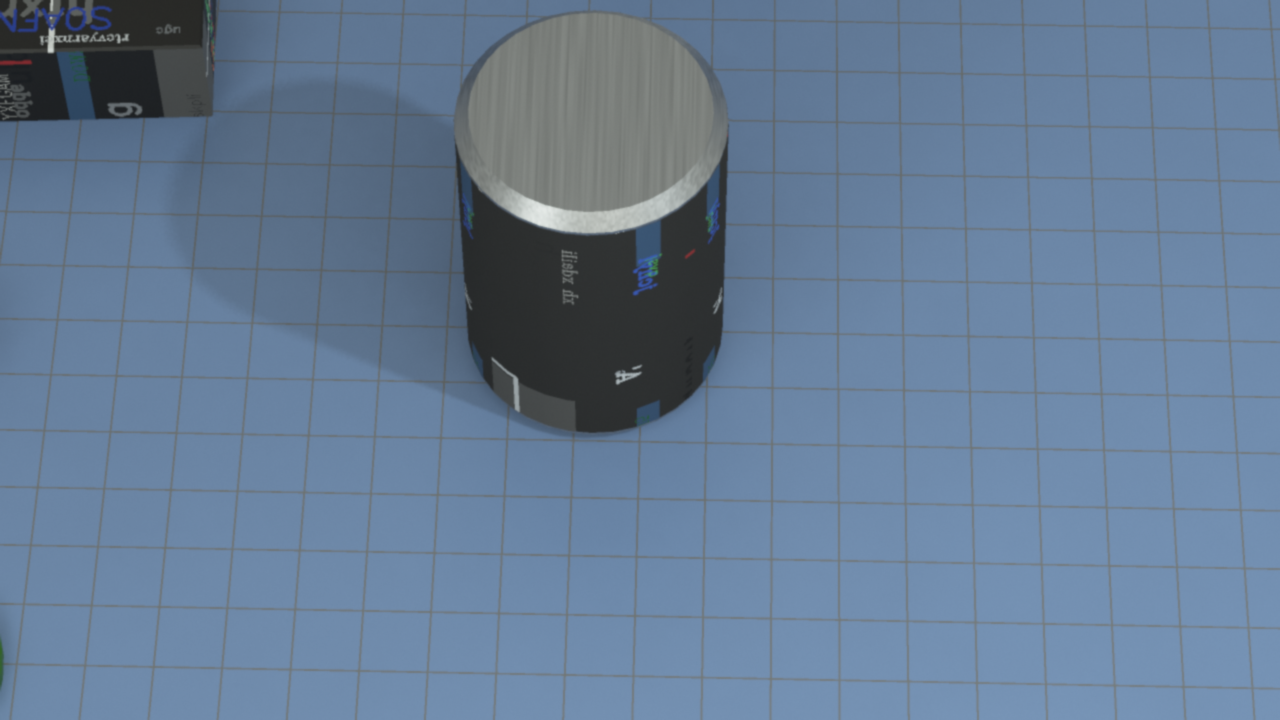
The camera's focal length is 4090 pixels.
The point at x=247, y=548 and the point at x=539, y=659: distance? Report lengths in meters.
0.090
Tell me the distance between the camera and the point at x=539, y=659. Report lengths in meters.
1.133
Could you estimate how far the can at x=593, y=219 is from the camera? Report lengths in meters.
1.081
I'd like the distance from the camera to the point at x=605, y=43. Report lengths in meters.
1.110
